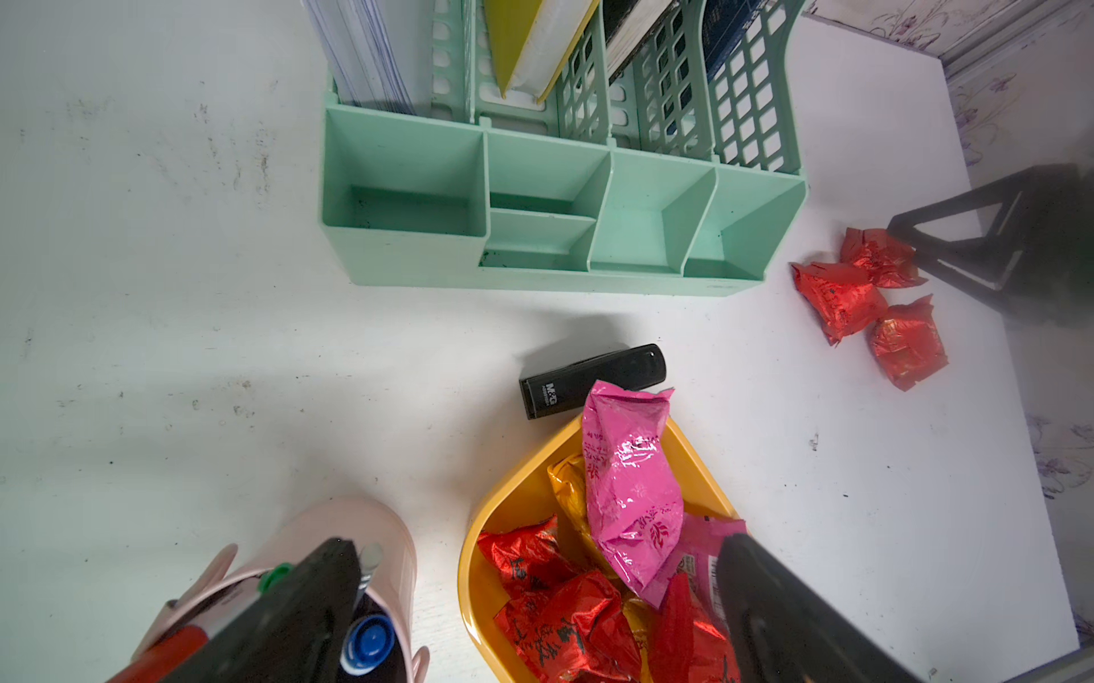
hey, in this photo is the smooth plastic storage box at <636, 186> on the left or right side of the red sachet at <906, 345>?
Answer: Left.
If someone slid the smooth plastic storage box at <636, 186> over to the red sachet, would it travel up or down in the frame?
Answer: Down.
